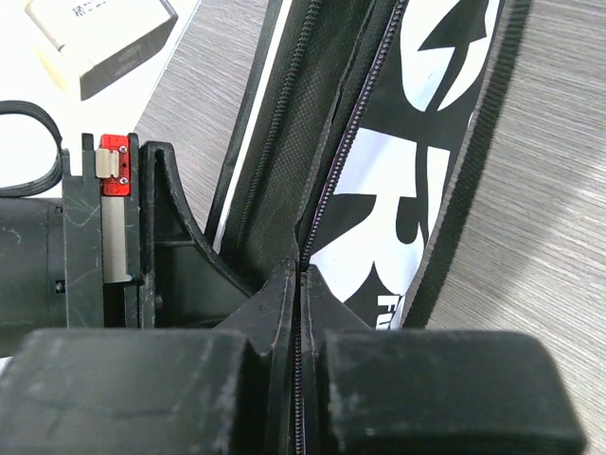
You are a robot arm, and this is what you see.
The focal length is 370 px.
distance camera to point (x=555, y=77): 10 in
distance from point (x=284, y=177) to point (x=150, y=345): 4 in
point (x=325, y=245) observed depth: 6 in
true distance point (x=268, y=265) to point (x=555, y=77): 9 in
point-to-point distance point (x=473, y=129)–point (x=325, y=245): 7 in
